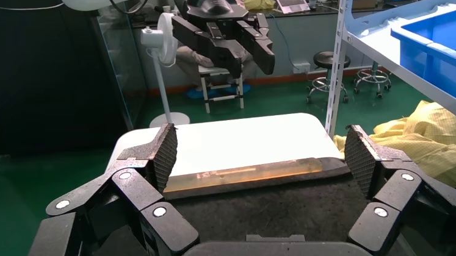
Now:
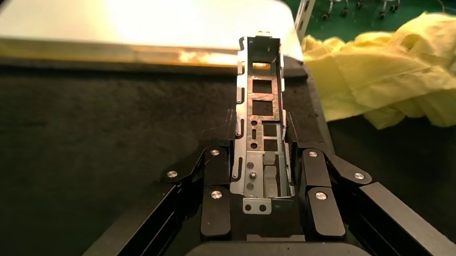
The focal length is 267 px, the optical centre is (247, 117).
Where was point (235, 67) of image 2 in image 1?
[299, 174]
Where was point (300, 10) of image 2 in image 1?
[328, 118]
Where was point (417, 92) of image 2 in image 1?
[445, 168]
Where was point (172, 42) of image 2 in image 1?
[244, 164]
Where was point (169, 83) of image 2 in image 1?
[253, 196]
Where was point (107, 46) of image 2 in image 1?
[198, 175]
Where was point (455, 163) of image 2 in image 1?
out of view
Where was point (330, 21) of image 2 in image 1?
hidden
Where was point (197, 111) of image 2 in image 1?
[282, 215]
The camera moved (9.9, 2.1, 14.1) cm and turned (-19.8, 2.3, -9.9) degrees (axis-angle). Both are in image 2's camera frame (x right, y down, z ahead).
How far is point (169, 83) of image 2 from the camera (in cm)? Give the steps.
Same point in image 1: (253, 196)
Lens distortion: small
Corrected for the turn = (253, 196) rotated by (19.8, -2.3, 9.9) degrees = (237, 101)
Parallax in x = 237 - 169 = 68 px
Pixels from centre = 237 - 247 = -10 px
Depth = (focal length * move right - pixels from centre * move ahead) / parallax = (267 * 9.9 - (-10) * 14.1) / 68 = (2643.3 - (-141)) / 68 = 2784.3 / 68 = 40.9 cm
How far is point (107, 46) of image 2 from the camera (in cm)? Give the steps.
Same point in image 1: (198, 175)
Lens distortion: small
Corrected for the turn = (198, 175) rotated by (19.8, -2.3, 9.9) degrees = (186, 72)
Parallax in x = 186 - 107 = 79 px
Pixels from centre = 186 - 247 = -61 px
Depth = (focal length * move right - pixels from centre * move ahead) / parallax = (267 * 9.9 - (-61) * 14.1) / 79 = (2643.3 - (-860.1)) / 79 = 3503.4 / 79 = 44.3 cm
